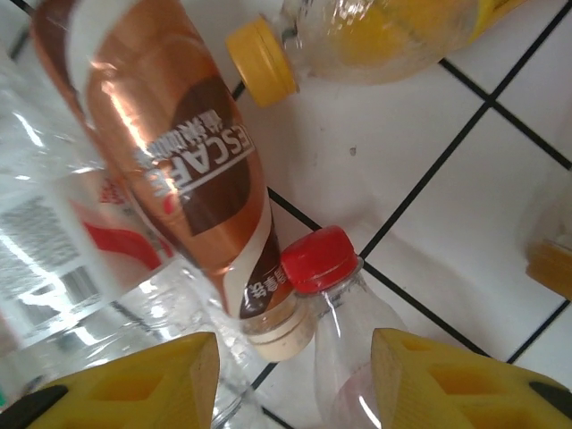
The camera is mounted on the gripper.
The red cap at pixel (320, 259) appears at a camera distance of 14 cm.
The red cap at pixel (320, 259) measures 3 cm across.
